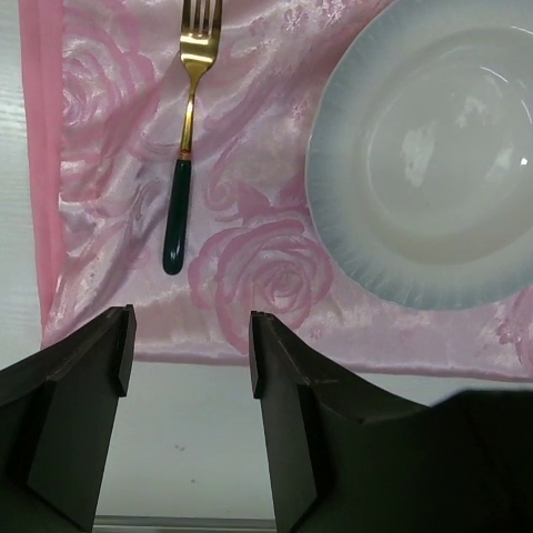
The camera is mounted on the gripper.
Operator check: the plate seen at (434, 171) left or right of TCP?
Right.
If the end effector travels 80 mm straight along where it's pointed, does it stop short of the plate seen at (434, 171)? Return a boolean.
True
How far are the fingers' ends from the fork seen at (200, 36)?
Approximately 195 mm.
